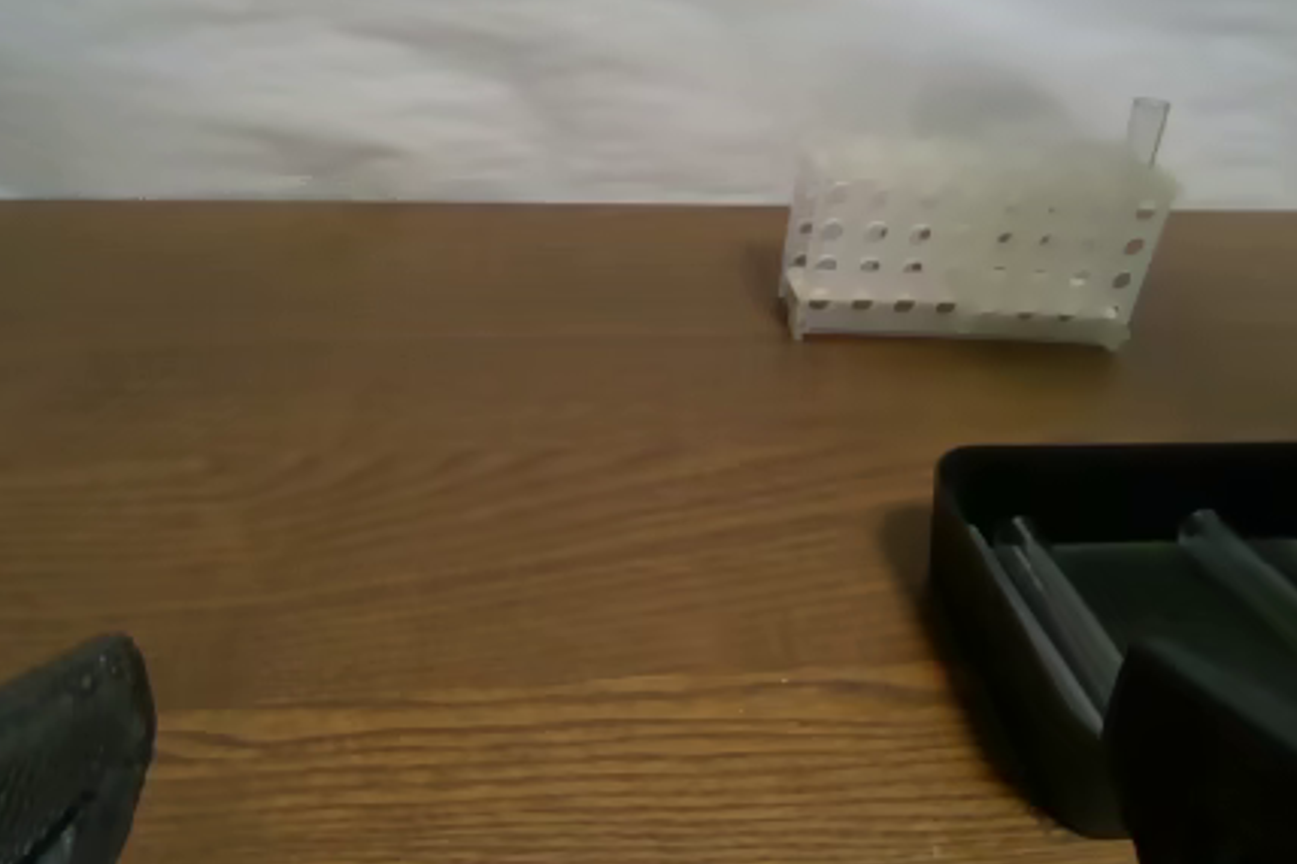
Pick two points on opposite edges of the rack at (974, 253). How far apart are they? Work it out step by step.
True size: about 18.4 cm
Edges: (791, 212), (1160, 226)
Apparent size = sqrt((1160 - 791)^2 + (226 - 212)^2) = 369 px
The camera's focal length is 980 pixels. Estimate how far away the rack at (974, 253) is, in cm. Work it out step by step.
Distance from the camera = focal length * true size / apparent size = 980 * 18.4 / 369 = 48.9 cm
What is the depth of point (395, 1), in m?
0.56
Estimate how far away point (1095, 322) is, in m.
0.51
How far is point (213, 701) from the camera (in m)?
0.30
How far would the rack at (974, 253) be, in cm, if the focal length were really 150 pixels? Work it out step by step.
Distance from the camera = focal length * true size / apparent size = 150 * 18.4 / 369 = 7.5 cm
